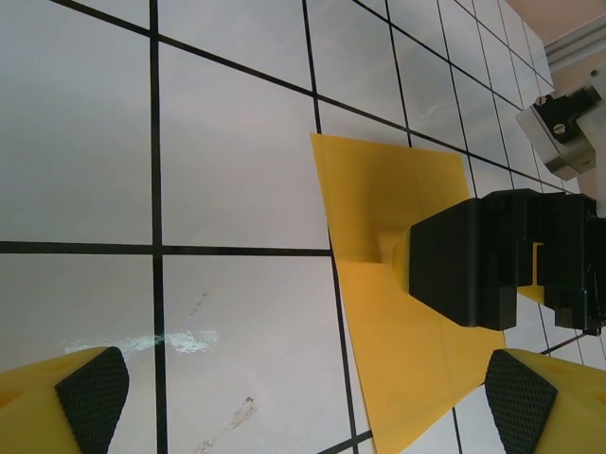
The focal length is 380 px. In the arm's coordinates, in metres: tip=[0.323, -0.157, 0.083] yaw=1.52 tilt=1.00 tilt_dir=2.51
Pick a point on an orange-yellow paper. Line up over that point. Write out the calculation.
Orange-yellow paper: at (419, 361)
Going straight down, the gripper lands at: (183, 360)
Gap right in the image ~ 0.161 m
Gap up in the image ~ -0.003 m
Image right, in the arm's axes = (cos(yaw), sin(yaw)) = (cos(1.52), sin(1.52)) = (0.051, 0.999)
Image up, in the arm's axes = (-sin(yaw), cos(yaw)) = (-0.999, 0.051)
Move = gap right * image right + gap up * image up = 0.161 * (0.051, 0.999) + (-0.003) * (-0.999, 0.051) = (0.011, 0.161) m
New position = tip + move = (0.323, -0.157) + (0.011, 0.161) = (0.334, 0.004) m
Distance to move = sqrt(0.011**2 + 0.161**2) = 0.161 m
Lined up before the move (within 0.02 m)? 0.161 >= 0.02, so no
